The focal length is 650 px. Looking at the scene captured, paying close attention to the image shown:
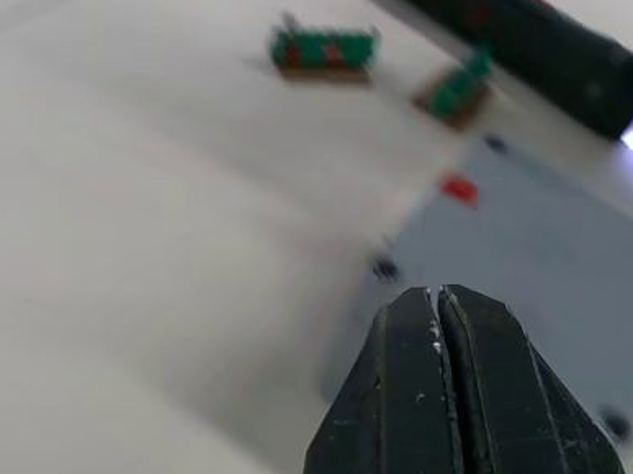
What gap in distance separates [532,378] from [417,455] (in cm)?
1.6

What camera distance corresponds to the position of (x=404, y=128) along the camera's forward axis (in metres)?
0.283

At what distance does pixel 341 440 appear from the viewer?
65mm

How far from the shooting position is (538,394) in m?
0.064

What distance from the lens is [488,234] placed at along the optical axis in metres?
0.168

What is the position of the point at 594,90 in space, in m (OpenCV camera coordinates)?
(0.136, -0.072, 0.305)

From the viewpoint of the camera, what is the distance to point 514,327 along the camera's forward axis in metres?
0.074

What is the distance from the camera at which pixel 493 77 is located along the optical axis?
1.075 ft

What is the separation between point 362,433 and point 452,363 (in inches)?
0.55

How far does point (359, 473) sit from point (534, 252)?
12.5cm

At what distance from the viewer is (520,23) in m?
0.307

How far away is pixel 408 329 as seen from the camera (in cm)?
7.5

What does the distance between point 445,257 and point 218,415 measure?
72 millimetres

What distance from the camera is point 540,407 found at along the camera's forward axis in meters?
0.062

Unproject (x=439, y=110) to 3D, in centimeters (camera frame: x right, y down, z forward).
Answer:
(5.5, -5.6, 28.4)

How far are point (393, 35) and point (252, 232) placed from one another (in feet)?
0.534

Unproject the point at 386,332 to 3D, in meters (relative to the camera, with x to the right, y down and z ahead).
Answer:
(0.008, 0.011, 0.075)
